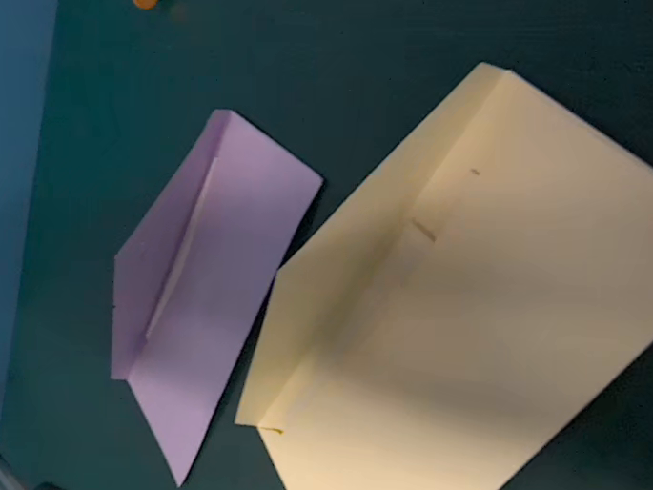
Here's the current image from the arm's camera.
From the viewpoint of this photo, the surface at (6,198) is 71 centimetres away.
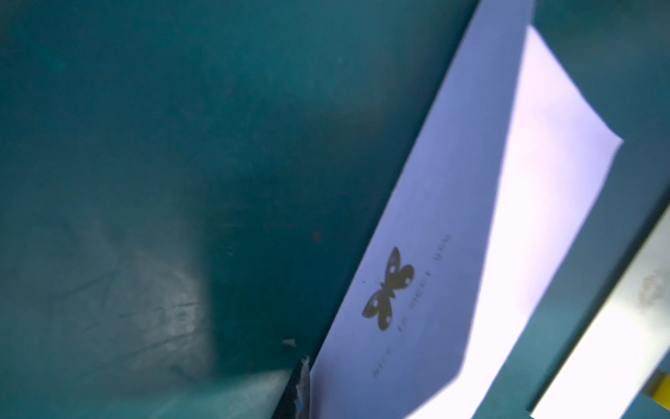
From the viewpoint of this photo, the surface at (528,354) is 14 centimetres away.
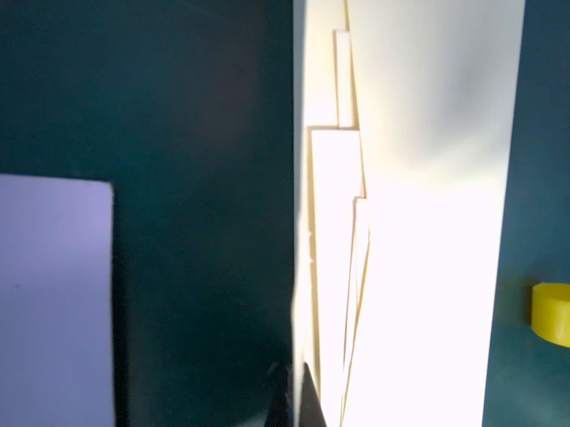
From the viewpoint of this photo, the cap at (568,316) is 11 centimetres away.
